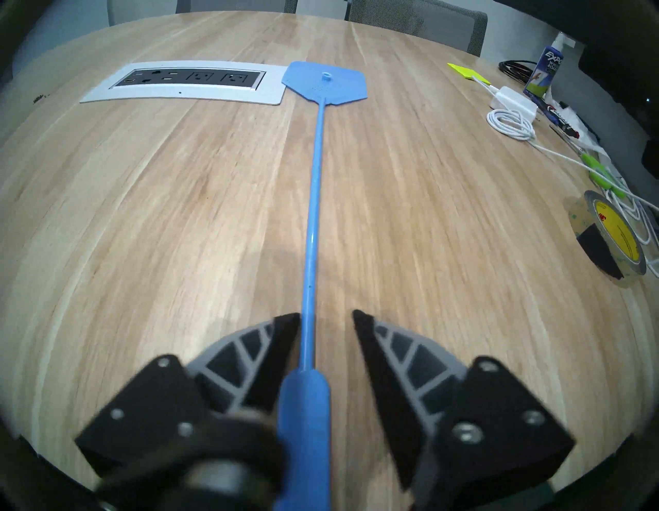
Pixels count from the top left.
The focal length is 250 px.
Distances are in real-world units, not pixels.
Euclidean distance pixel (486, 316) to pixel (257, 433):
14.2cm
the blue swatter at (312, 213) depth value:
16.5cm
